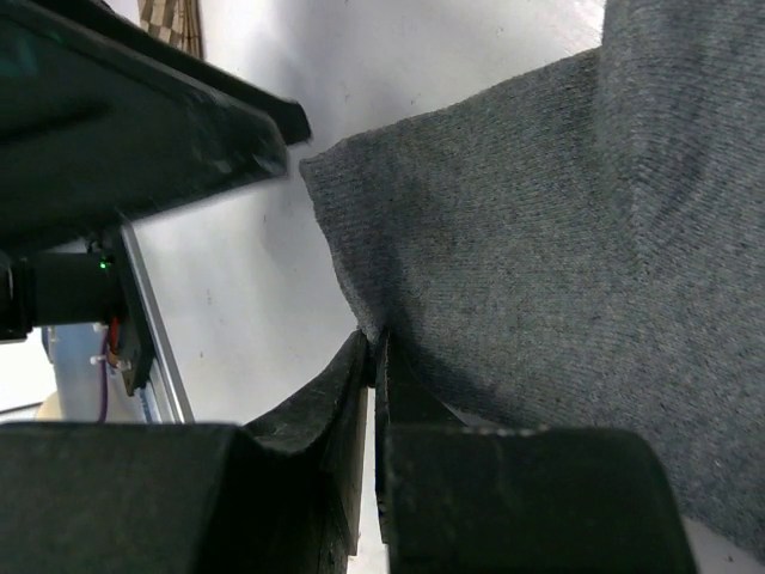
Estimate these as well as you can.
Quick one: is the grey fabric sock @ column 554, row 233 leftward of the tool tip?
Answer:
no
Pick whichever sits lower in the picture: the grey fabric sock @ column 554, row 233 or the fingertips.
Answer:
the fingertips
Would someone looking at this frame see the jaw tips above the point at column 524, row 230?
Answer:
no
